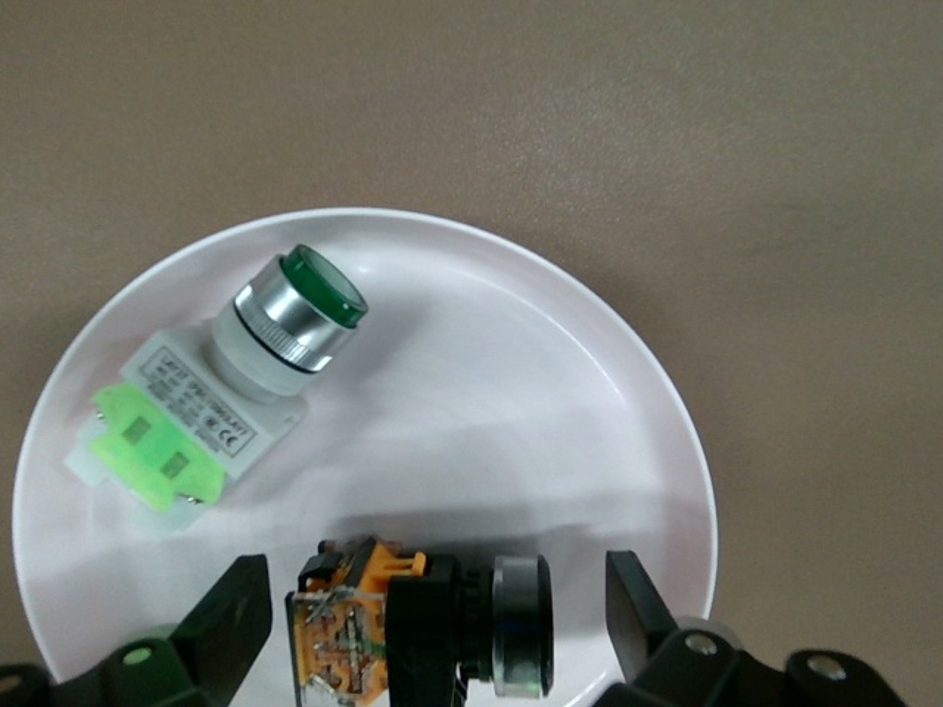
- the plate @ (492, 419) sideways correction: right 16 mm
